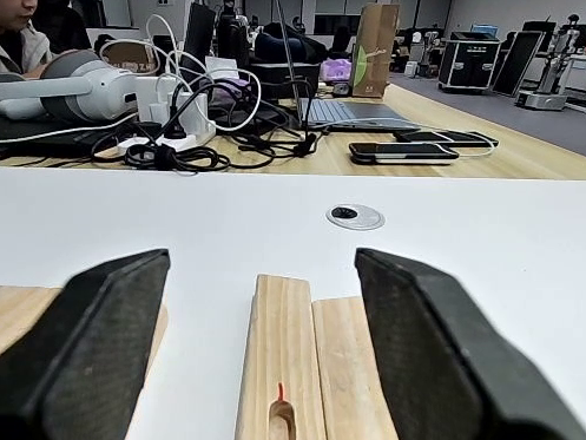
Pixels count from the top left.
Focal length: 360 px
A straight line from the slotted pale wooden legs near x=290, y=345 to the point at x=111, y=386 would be 13 cm long.
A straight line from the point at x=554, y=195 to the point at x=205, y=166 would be 44 cm long.
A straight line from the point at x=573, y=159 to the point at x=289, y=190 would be 52 cm long.
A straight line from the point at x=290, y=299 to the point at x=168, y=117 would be 46 cm long.
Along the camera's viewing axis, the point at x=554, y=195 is 46 cm out.
